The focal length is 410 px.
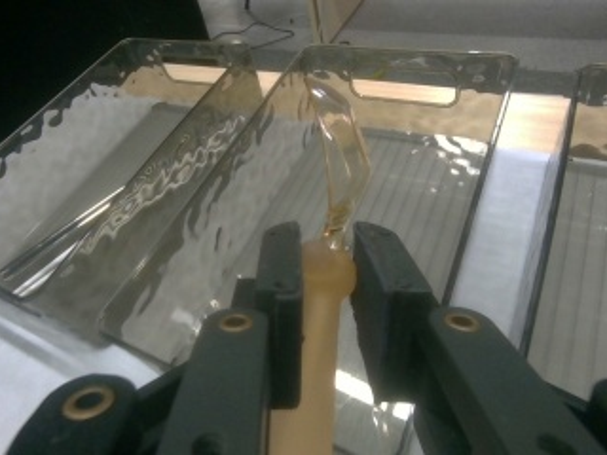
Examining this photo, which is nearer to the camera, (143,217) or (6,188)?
(143,217)

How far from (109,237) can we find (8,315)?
5.30 inches

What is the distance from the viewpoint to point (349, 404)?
22.6 cm

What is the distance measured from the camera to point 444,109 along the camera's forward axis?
324mm

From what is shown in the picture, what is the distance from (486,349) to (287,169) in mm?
292

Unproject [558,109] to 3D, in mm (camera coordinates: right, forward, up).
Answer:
(208, 341, 97)

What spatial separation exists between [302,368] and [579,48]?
1923 mm

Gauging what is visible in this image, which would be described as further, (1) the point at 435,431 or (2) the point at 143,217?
(2) the point at 143,217

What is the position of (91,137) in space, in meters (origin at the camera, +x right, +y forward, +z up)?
(-0.207, 0.395, 0.088)

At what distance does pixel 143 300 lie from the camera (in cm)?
22.4

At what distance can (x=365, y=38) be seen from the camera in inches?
73.38

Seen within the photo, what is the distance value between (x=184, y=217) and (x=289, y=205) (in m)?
0.104

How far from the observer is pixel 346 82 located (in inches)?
13.39

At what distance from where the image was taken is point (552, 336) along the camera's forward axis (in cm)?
23.0

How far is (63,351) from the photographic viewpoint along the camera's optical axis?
281mm

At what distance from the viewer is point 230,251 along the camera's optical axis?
0.293 m

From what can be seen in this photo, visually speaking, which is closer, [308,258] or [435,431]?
[435,431]

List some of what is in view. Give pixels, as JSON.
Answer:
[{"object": "utensil", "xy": [342, 162]}]
